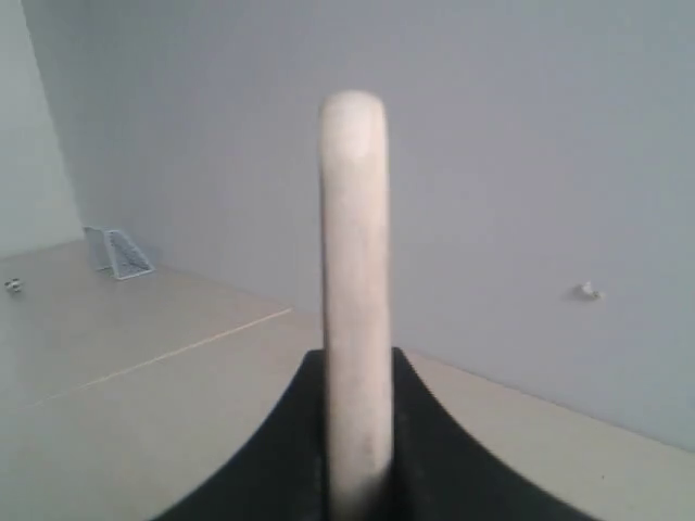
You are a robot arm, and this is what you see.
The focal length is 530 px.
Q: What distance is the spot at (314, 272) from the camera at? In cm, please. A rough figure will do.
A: 83 cm
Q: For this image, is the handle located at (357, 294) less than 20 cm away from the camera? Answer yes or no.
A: yes
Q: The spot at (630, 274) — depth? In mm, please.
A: 452 mm
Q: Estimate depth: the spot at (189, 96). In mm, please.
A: 1011 mm
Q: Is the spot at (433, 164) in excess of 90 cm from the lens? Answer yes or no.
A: no
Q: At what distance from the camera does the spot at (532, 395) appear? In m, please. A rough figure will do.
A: 0.56 m
